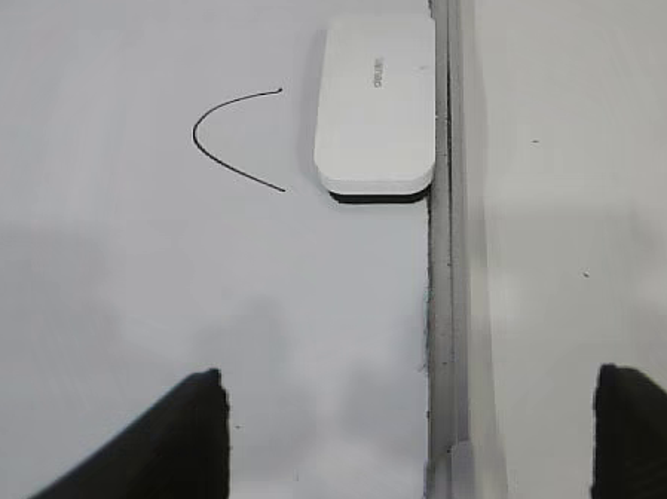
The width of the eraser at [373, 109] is 6.4 centimetres.
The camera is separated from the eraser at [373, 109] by 38.4 centimetres.
